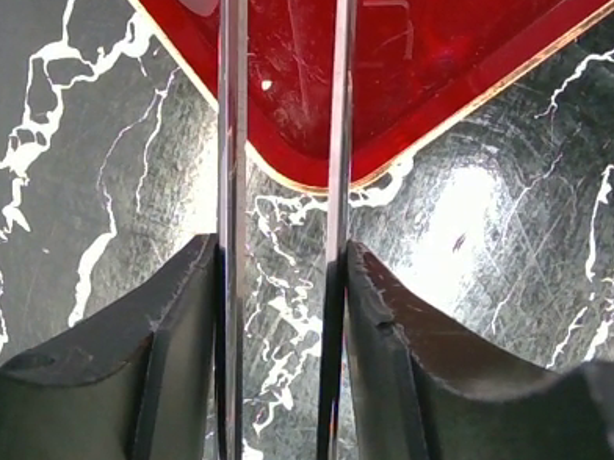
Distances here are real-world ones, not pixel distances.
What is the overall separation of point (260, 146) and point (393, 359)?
145 mm

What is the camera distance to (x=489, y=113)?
21.9cm

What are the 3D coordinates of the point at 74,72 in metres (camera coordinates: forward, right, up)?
(0.229, -0.090, 0.061)

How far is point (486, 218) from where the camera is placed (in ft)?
0.76

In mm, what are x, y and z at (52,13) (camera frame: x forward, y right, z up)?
(223, -97, 83)

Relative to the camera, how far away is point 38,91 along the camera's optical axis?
233 millimetres

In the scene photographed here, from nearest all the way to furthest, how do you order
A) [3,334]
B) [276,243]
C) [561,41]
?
[561,41] < [276,243] < [3,334]

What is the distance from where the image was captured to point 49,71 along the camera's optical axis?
0.23 meters

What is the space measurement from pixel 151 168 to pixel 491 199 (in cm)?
13.1

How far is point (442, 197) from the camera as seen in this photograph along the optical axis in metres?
0.23

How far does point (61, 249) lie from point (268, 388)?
104 millimetres

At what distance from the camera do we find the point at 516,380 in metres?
0.07

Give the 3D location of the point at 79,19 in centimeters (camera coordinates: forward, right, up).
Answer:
(22.3, -8.7, 8.0)

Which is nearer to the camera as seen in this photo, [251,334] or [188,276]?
[188,276]

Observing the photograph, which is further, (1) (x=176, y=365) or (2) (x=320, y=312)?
(2) (x=320, y=312)

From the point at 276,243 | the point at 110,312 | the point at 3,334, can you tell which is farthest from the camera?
the point at 3,334

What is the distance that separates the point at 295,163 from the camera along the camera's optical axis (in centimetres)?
22.3

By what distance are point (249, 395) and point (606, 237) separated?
0.15m

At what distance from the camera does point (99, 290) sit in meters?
0.26

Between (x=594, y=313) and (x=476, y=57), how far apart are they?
108mm

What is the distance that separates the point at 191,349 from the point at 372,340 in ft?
0.10

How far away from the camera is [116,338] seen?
86mm

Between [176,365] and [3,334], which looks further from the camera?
[3,334]
